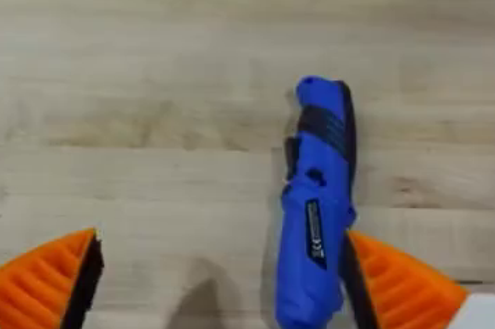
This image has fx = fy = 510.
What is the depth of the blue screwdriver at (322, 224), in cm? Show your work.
Real span ≈ 4.8 cm
Endpoints: (282, 222), (348, 226)
Apparent span = √((348 - 282)² + (226 - 222)²) = 66 px
Distance = focal length × real span / apparent span = 510 × 4.8 / 66 = 37.1 cm
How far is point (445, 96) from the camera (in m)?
0.433
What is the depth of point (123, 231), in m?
0.411
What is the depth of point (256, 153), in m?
0.425
